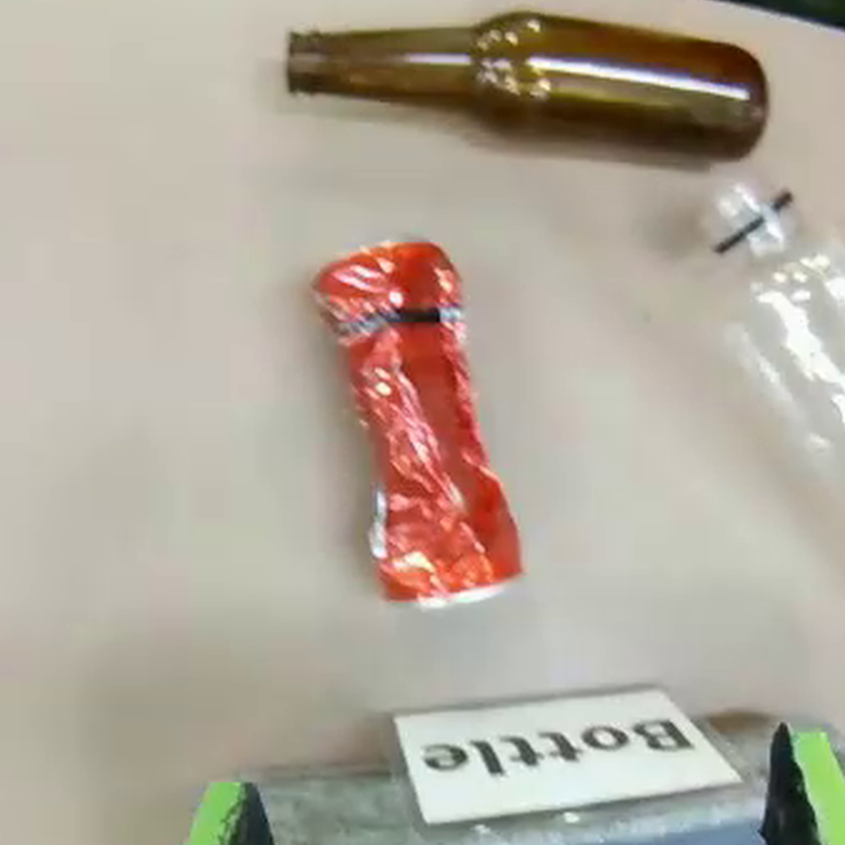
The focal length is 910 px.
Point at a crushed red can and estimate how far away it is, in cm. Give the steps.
Location: (446, 546)
Opposite edges: (377, 245), (458, 600)
Size in pixels = sqrt((458 - 377)^2 + (600 - 245)^2) = 364 px
True size ≈ 12.3 cm
Distance = focal length * true size / size in pixels = 910 * 12.3 / 364 = 30.8 cm
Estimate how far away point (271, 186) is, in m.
0.343
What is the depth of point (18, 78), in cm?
33.1
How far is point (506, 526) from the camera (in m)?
0.313
